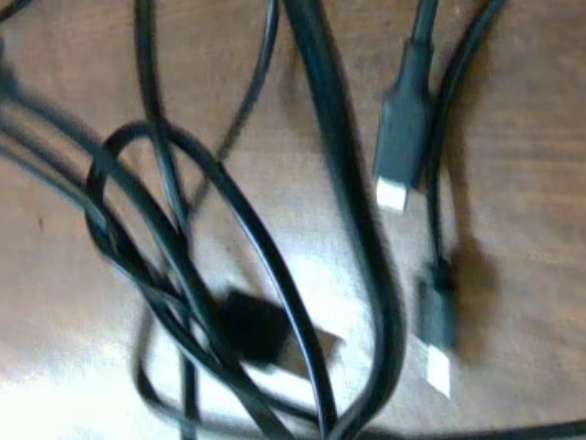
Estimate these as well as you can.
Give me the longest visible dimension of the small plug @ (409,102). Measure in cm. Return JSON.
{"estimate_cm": 4.3}
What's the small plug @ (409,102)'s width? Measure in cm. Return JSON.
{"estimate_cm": 1.2}
